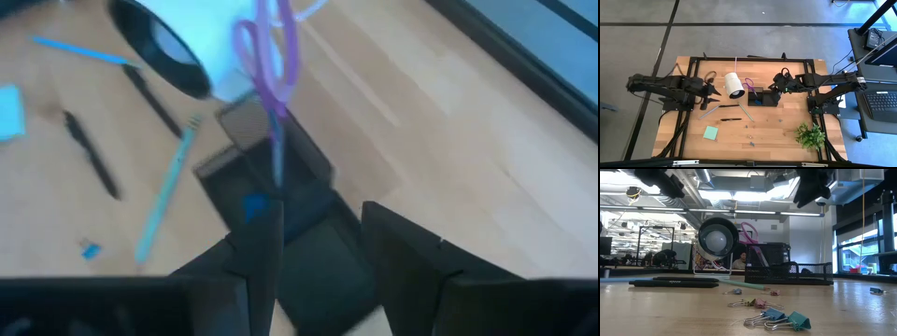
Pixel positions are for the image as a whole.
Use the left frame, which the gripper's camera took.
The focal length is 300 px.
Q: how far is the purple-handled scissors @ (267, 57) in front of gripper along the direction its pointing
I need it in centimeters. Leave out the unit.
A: 16.0
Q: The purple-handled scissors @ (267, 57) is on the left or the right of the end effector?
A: left
